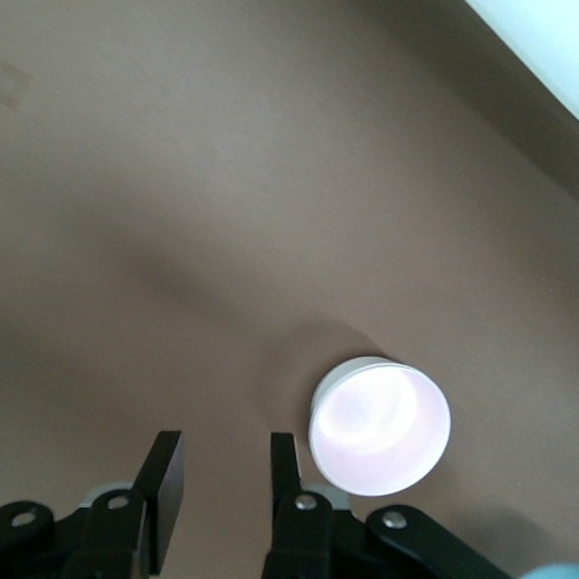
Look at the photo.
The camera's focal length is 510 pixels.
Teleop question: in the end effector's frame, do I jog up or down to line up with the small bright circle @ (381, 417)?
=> down
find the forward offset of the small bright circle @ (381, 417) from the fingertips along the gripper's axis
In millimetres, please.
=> 291
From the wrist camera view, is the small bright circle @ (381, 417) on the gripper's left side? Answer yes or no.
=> No
